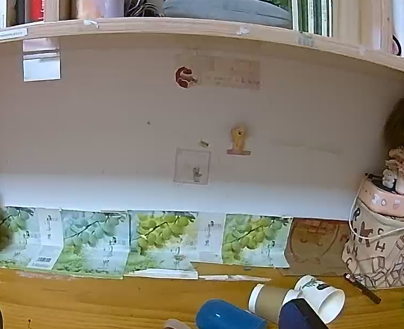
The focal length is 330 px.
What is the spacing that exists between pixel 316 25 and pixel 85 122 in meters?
0.470

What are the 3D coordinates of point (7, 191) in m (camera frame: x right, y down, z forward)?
(-0.438, 0.053, 0.660)

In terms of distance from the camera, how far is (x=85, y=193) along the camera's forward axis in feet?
2.232

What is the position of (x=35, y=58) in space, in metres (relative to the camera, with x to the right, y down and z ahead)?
(-0.323, -0.224, 0.591)

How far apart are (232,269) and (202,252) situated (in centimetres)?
8.5

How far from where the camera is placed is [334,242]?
30.21 inches

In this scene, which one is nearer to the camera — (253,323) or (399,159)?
(253,323)

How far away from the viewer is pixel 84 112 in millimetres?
633

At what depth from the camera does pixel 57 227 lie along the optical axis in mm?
695

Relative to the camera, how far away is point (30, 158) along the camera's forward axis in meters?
0.647

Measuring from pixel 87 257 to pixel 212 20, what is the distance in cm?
56.7

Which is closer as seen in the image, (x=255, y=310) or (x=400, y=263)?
(x=255, y=310)

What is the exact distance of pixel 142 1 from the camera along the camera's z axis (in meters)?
0.375

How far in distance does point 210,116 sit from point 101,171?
9.81 inches

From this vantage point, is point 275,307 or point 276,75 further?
point 276,75

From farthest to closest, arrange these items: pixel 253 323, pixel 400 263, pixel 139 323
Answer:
1. pixel 400 263
2. pixel 139 323
3. pixel 253 323

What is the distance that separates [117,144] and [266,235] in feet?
1.265

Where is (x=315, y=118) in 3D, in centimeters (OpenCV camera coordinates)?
(24.4, -10.1, 68.1)

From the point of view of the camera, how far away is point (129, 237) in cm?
71.7

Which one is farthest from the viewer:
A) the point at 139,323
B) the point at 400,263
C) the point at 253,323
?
the point at 400,263

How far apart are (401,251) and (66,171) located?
29.70 inches

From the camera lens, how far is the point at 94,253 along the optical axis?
69.6cm

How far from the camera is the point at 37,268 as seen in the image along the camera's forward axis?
2.007ft
